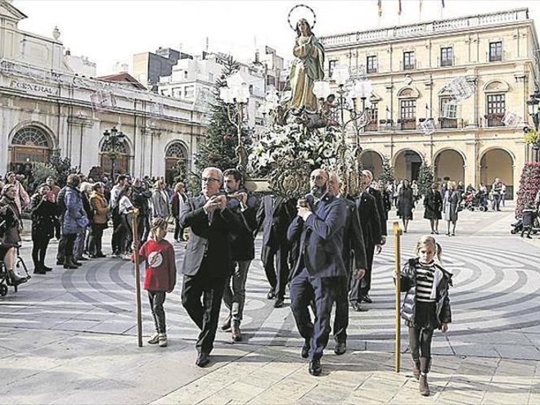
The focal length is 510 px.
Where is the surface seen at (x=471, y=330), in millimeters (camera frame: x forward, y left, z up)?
(6227, -2440, -1546)

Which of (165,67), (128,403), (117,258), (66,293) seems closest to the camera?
(128,403)

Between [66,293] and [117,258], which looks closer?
[66,293]

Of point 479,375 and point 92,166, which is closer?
point 479,375

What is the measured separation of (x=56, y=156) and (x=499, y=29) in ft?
118

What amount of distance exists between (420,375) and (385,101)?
45.1m

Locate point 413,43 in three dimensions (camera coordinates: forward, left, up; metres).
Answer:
(45.97, -12.87, 14.25)

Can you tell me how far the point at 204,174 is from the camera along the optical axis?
499 centimetres

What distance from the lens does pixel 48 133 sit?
1160 inches

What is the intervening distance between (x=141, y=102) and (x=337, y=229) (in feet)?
107

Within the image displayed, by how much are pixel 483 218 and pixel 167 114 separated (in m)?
22.8

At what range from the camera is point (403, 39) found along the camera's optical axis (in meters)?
46.1

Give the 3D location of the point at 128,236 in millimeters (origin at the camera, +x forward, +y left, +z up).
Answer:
(12091, 3414, -826)

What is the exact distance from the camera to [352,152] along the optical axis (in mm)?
13460

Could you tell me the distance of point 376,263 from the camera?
11.4 m

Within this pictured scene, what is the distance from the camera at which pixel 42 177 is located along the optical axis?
82.0 ft

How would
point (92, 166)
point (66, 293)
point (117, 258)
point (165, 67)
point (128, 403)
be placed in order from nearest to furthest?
point (128, 403)
point (66, 293)
point (117, 258)
point (92, 166)
point (165, 67)

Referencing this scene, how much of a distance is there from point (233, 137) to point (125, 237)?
7611 millimetres

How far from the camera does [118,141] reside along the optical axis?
32.3m

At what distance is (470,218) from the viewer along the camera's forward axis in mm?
25509

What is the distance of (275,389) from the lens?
432 cm

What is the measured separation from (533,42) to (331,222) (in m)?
47.8
